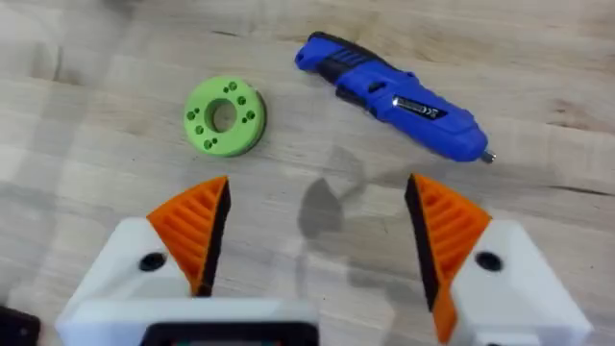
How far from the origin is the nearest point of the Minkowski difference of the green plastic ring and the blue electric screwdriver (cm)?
5 cm
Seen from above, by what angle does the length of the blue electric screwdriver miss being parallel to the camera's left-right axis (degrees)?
34°
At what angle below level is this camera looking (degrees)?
79°
